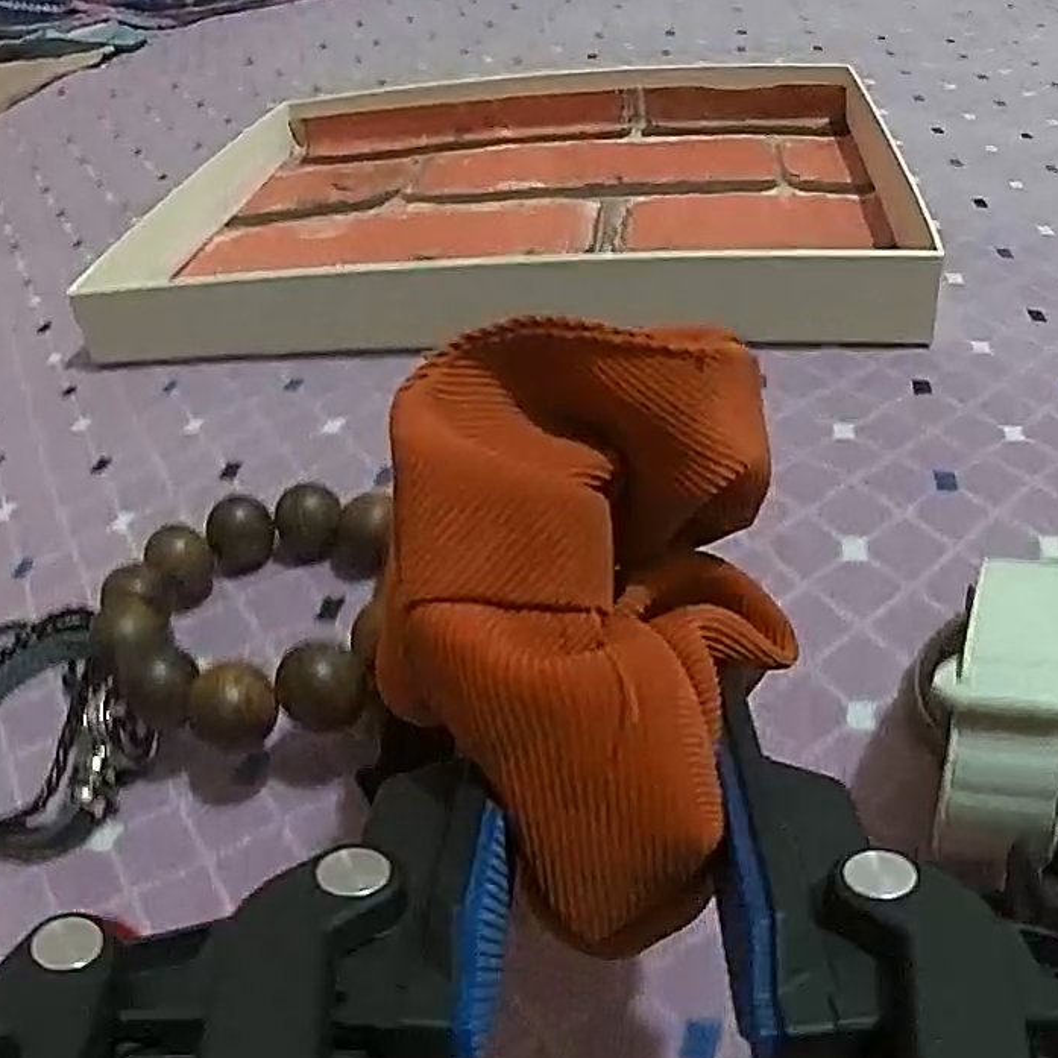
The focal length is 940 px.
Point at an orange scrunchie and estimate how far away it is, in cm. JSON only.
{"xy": [565, 463], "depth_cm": 10.2}
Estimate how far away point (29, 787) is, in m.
0.186
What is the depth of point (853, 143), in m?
0.458
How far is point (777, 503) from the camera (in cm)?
24.8
